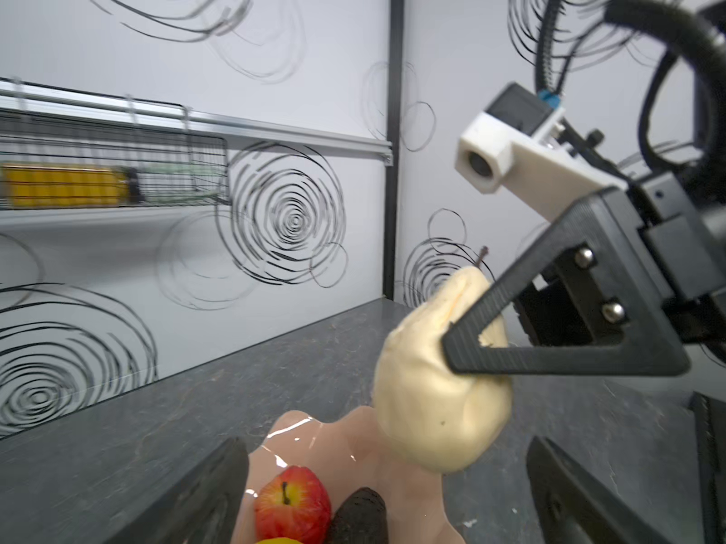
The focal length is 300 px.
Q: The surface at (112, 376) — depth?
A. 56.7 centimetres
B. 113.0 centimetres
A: A
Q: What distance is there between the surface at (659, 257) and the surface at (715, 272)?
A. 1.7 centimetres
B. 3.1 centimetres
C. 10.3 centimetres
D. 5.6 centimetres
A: A
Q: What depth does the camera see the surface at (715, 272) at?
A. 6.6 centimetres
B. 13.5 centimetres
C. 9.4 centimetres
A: C
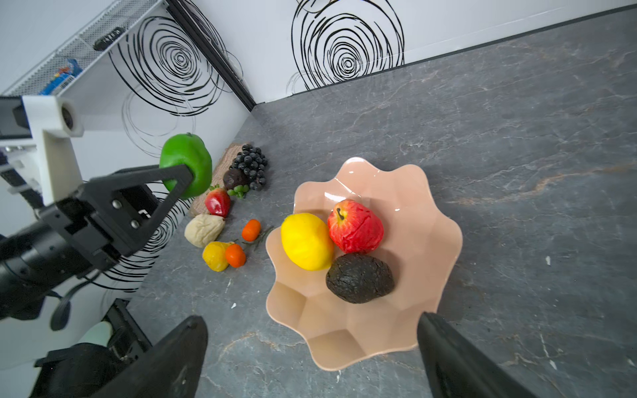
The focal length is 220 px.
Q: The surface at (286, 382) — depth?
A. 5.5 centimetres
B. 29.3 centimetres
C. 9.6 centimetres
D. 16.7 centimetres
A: B
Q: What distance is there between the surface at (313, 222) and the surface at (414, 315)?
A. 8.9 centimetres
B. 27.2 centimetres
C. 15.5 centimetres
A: C
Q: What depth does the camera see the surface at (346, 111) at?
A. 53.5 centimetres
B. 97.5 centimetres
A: A
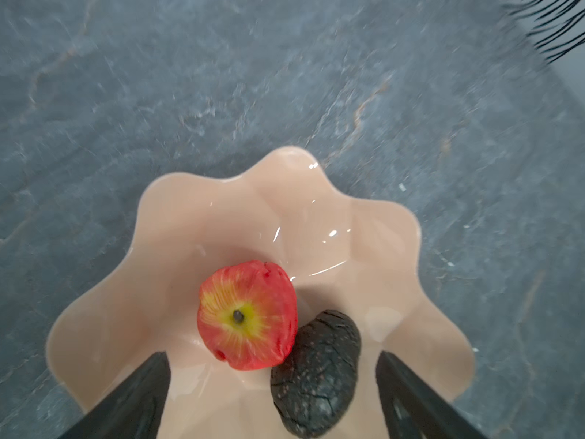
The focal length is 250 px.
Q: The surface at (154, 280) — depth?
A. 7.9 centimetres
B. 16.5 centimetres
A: B
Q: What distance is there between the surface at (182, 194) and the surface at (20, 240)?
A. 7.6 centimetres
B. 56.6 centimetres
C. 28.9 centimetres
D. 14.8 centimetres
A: D
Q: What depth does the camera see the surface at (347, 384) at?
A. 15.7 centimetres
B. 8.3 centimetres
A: A
